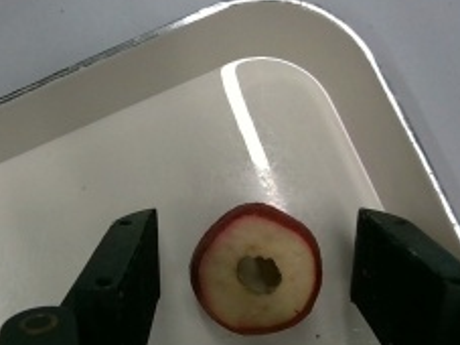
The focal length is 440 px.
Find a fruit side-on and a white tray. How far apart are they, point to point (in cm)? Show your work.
Fruit side-on: at (256, 268), depth ≈ 10.3 cm
White tray: at (236, 110), depth ≈ 12.4 cm
Offset in the image plane ≈ 4.2 cm
Depth offset = 12.4 − 10.3 = 2.1 cm
Straight-line distance = √(offset in the image plane² + depth offset²) = √(4.2² + 2.1²) = 4.7 cm
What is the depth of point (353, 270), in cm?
11.4
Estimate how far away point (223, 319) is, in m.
0.10
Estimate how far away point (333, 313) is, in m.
0.12
